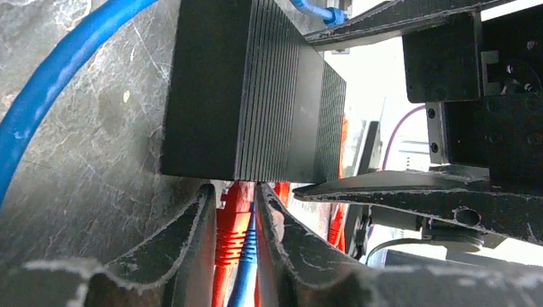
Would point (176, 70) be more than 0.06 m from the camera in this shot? yes
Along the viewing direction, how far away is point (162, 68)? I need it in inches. roughly 4.9 in
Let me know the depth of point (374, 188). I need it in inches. roughly 7.5 in
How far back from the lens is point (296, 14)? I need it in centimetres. roughly 23.3 cm
